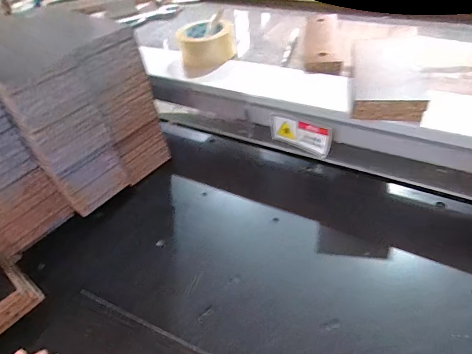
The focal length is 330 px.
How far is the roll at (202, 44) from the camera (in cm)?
64.0
